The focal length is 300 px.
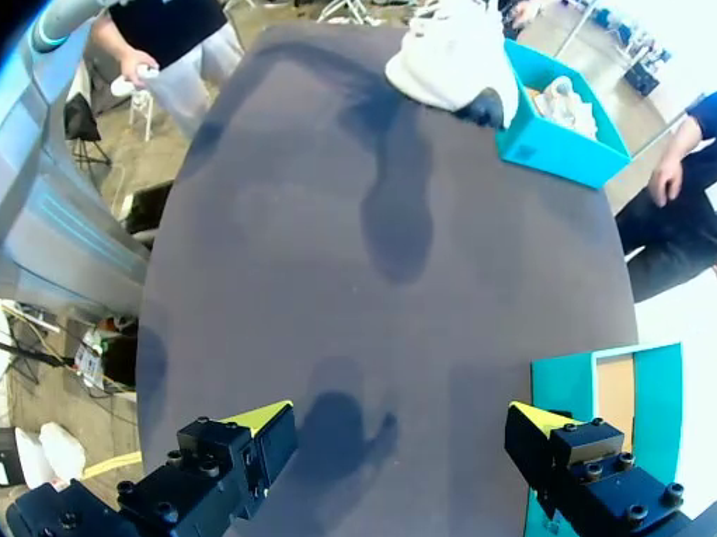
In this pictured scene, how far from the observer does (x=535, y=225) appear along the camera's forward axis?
1.598ft

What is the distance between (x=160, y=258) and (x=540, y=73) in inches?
40.20

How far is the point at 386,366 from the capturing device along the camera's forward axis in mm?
390

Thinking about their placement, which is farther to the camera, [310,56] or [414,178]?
[310,56]

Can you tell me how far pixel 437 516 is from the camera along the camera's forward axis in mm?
310

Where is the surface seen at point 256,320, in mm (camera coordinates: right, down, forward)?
(-149, 71, 403)

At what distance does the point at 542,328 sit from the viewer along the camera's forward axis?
16.43 inches

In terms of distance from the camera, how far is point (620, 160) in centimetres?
42.7

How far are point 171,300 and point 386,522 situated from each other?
1.537 ft

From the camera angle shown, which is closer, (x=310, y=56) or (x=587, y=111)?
(x=587, y=111)

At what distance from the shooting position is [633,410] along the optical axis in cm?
35.5

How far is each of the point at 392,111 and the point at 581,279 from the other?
517 mm

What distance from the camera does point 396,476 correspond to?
335mm

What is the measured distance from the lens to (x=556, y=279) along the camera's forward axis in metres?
0.451

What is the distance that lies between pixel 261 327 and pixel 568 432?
1.301ft

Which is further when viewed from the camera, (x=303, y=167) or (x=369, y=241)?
(x=303, y=167)

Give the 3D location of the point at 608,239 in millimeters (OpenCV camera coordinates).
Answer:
(563, -87, 497)

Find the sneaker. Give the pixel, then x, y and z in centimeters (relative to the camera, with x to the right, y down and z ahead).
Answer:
[453,53], at (6.0, -15.9, 16.5)
